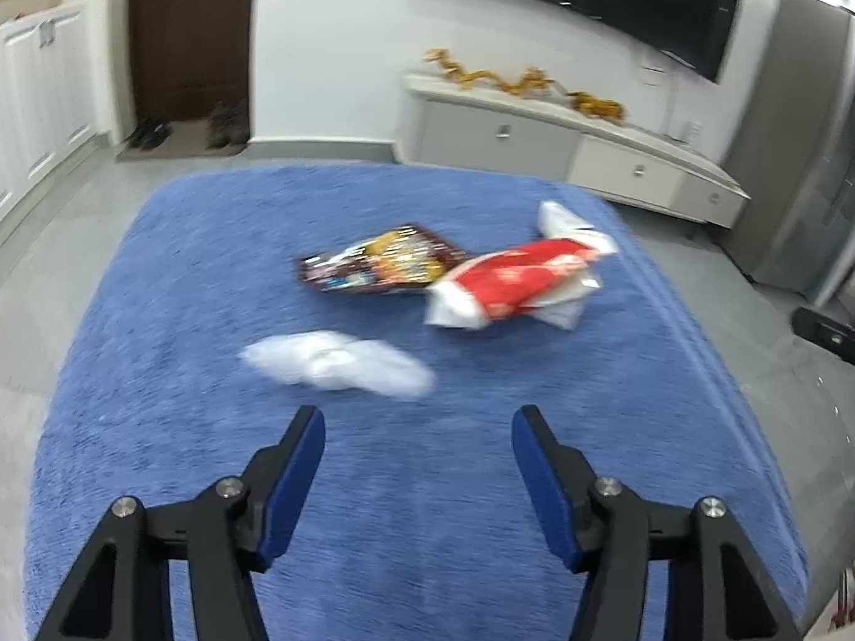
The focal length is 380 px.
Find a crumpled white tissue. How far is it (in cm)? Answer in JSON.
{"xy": [335, 361], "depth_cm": 20.9}
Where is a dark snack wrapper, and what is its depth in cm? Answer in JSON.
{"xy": [384, 265], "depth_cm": 30.2}
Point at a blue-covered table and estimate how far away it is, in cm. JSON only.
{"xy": [425, 515], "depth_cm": 18.4}
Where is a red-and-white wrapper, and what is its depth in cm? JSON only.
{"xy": [518, 282], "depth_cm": 24.4}
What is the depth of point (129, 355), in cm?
21.4
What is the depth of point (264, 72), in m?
1.176
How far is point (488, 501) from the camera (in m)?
0.194
